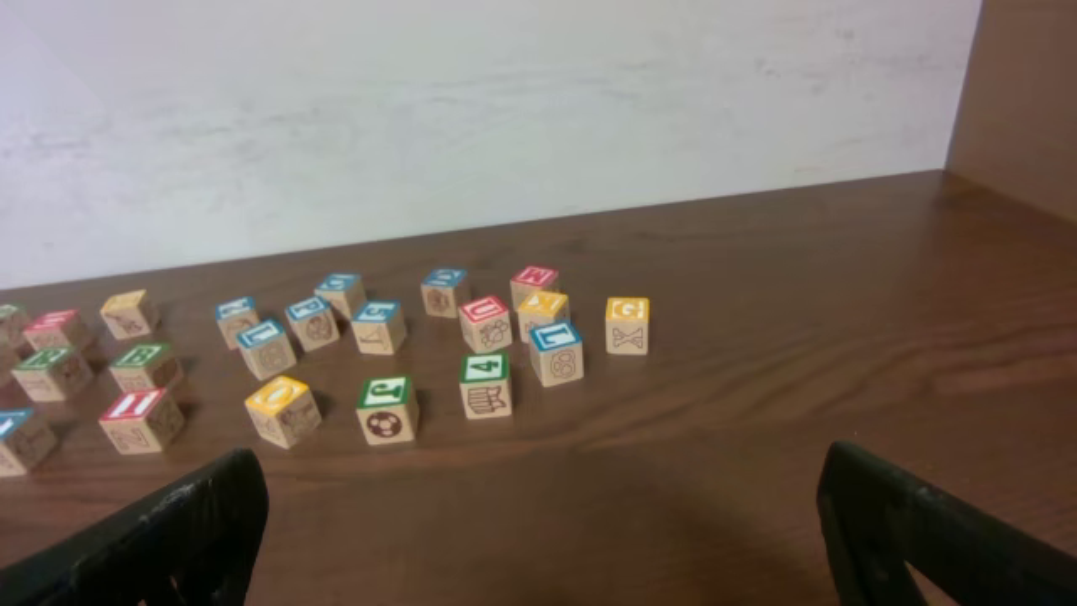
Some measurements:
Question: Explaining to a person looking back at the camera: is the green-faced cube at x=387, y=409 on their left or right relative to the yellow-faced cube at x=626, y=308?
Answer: right

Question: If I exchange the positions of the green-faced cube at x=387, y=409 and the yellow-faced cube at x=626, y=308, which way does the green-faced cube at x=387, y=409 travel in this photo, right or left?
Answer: right

